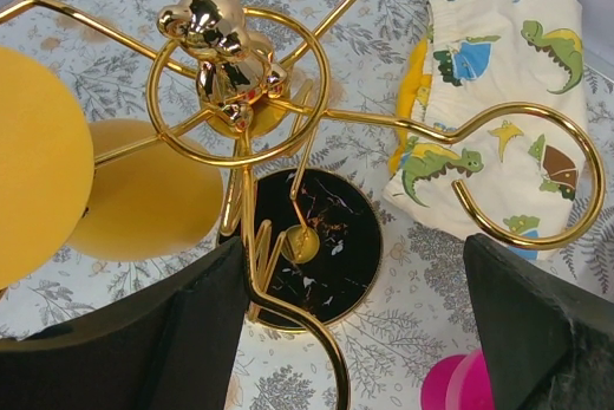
Which side of the gripper, from the camera's view, would an incorrect description put the thin disc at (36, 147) on, left or right?

Right

Would the thin disc survive a crop that discards the right half of the image?

Yes

